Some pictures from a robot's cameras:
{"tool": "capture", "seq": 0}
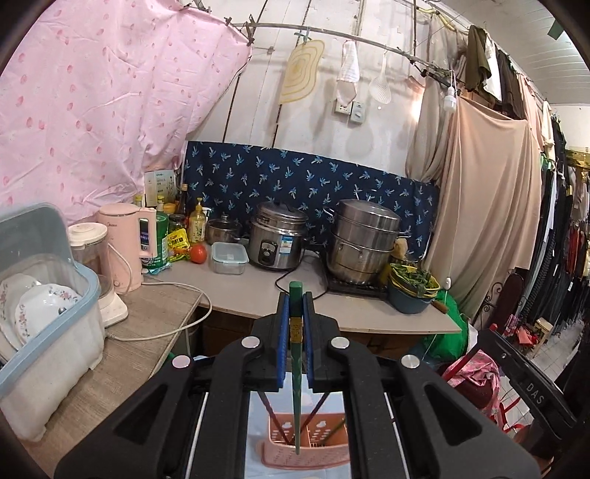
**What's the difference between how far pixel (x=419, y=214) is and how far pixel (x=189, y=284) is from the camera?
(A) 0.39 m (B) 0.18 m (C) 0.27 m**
(A)

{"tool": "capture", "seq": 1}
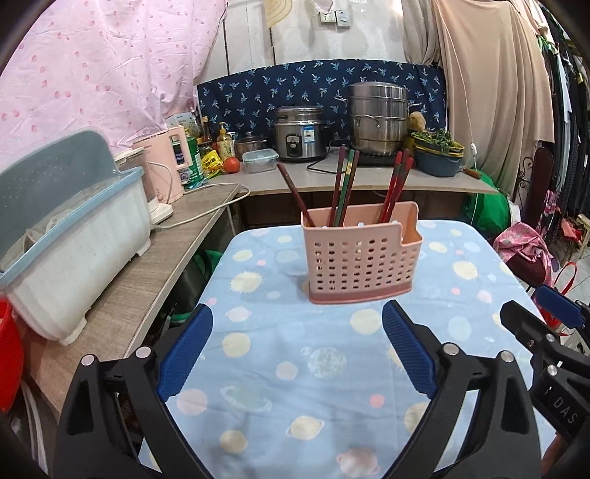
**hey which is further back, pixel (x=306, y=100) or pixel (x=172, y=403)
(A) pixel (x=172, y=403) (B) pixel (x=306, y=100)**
(B)

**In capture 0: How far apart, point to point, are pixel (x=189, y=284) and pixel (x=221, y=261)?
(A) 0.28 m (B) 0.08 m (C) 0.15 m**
(C)

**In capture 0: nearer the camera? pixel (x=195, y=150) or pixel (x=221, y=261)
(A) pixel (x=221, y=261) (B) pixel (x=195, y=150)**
(A)

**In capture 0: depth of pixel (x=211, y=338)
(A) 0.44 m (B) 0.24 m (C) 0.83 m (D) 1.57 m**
(C)

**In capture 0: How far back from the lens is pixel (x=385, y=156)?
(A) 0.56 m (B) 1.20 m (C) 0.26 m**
(B)

